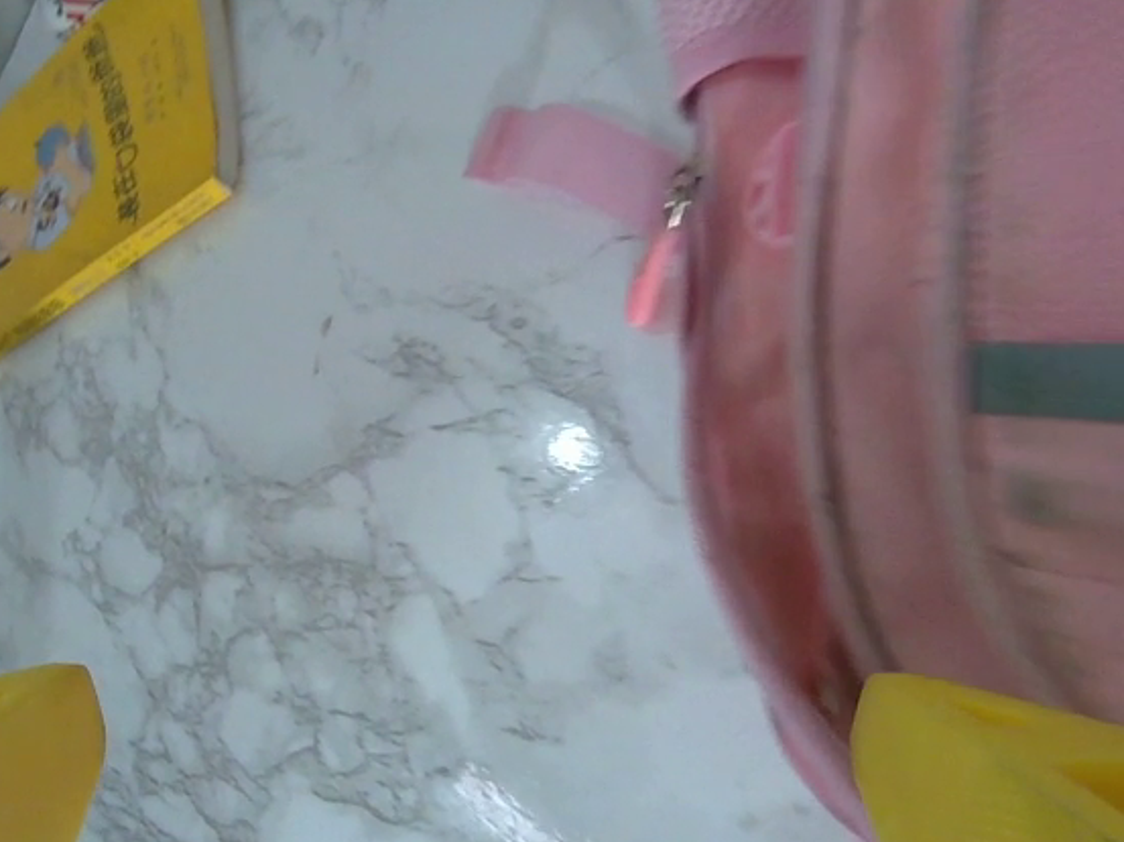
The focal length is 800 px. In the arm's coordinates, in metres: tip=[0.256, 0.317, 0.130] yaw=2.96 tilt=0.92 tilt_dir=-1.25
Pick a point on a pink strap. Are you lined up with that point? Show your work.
Pink strap: pixel (566, 163)
Spot straight below the gripper: (739, 700)
Error right in the image ≈ -0.033 m
Error up in the image ≈ 0.151 m
Image right, in the arm's axes = (cos(yaw), sin(yaw)) = (cos(2.96), sin(2.96)) = (-0.984, 0.181)
Image up, in the arm's axes = (-sin(yaw), cos(yaw)) = (-0.181, -0.984)
Move = error right * image right + error up * image up = -0.033 * (-0.984, 0.181) + 0.151 * (-0.181, -0.984) = (0.005, -0.155) m
Target = tip + move = (0.256, 0.317) + (0.005, -0.155) = (0.261, 0.162) m
Distance to move = sqrt(0.005^2 + (-0.155)^2) = 0.155 m
Lined up (within 0.02 m)? 0.155 >= 0.02, so no
